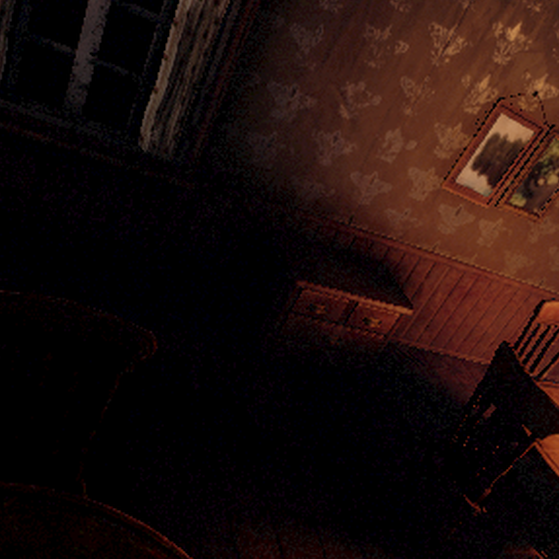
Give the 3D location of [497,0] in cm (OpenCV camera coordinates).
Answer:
(132, -165, 407)

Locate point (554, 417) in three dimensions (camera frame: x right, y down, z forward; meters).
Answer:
(1.23, 0.63, 2.74)

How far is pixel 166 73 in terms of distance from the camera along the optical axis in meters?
3.76

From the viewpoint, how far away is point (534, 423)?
110 inches

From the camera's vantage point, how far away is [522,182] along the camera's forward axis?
4821 mm

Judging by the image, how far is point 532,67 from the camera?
4.36 metres

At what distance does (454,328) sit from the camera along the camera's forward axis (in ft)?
18.0

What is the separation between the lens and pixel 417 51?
4111mm

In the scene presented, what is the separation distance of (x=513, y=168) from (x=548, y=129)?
34cm

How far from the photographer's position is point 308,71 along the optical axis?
13.1ft

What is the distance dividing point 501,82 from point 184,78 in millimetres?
2105

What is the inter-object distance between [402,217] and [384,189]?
0.29 meters

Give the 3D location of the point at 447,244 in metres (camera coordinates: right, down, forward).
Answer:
(1.32, -0.25, 5.00)

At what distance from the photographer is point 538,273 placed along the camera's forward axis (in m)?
5.42

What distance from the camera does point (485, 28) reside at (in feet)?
13.6

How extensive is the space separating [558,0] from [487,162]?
1.03 metres
